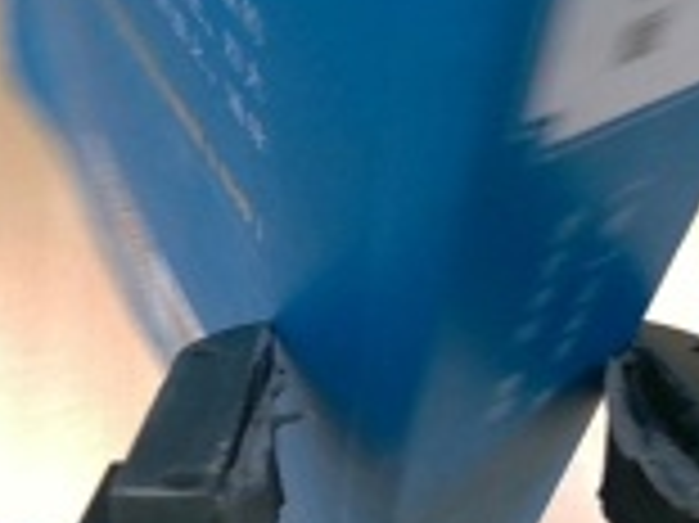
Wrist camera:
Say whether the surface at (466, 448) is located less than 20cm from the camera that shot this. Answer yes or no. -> yes
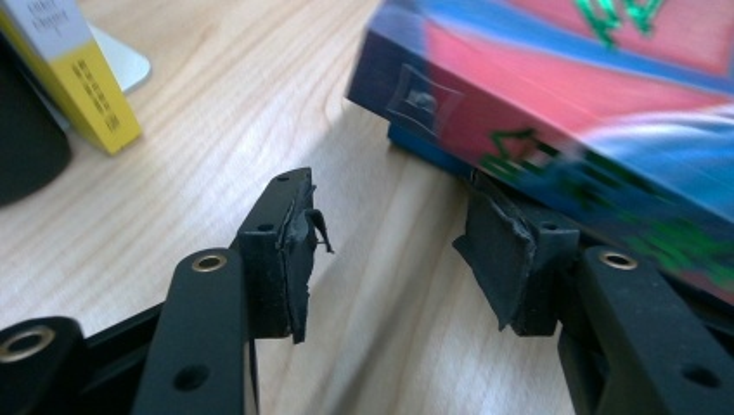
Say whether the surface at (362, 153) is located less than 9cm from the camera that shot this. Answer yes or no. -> no
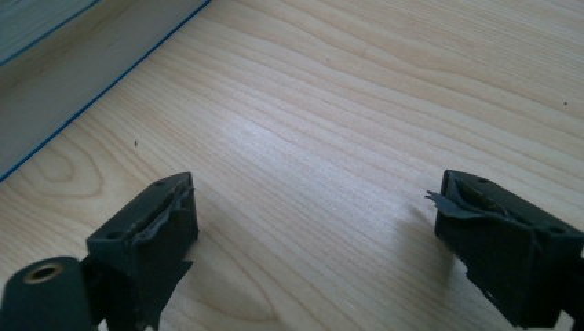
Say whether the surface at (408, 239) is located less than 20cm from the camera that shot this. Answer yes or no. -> yes
